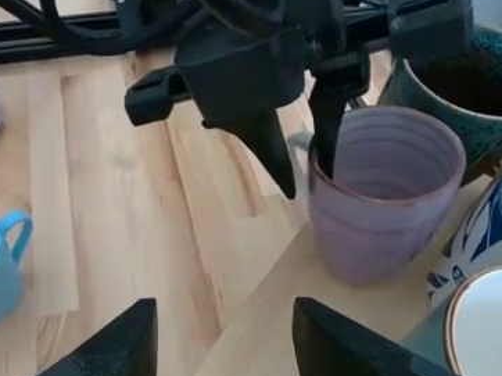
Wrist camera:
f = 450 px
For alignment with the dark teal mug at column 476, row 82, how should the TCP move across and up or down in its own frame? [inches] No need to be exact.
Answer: 8 to the right; 2 up
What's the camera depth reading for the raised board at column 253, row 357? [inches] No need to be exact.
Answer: 12
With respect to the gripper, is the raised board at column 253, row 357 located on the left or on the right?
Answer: right
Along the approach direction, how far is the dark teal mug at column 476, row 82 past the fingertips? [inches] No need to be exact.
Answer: 10
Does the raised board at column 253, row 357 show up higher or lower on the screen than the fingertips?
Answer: lower
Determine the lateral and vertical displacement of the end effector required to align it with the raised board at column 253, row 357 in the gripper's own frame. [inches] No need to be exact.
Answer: 1 to the right; 5 down
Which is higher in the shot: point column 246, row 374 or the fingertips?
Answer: the fingertips
